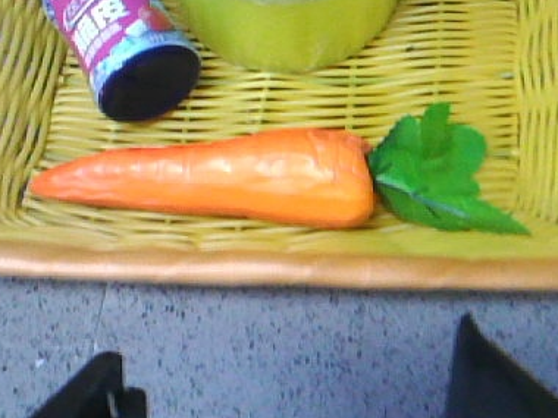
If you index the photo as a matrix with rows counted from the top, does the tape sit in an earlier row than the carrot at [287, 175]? yes
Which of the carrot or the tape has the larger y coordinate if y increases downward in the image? the carrot
